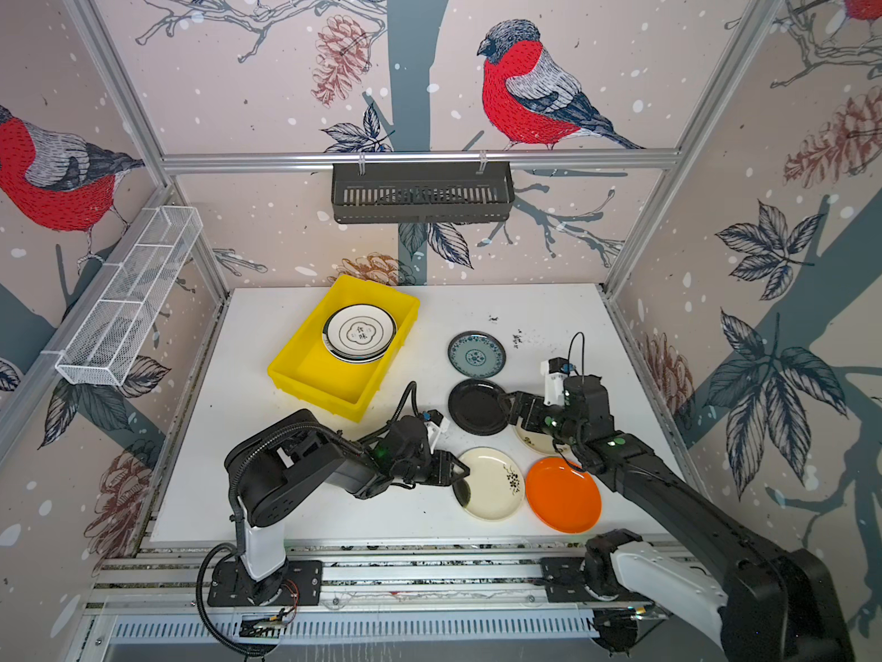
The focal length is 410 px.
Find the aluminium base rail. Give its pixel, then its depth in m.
(145, 594), 0.740 m
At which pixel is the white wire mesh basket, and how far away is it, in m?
(159, 245), 0.911 m
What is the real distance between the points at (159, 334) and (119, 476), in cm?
32.4
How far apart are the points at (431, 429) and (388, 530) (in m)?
0.21
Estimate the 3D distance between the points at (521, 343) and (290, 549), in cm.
75.0
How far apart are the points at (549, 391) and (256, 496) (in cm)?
54.4
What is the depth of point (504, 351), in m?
1.08
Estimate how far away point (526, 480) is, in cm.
85.6
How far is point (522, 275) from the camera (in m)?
1.27
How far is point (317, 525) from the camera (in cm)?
82.3
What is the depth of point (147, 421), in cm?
92.6
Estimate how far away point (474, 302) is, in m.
1.23
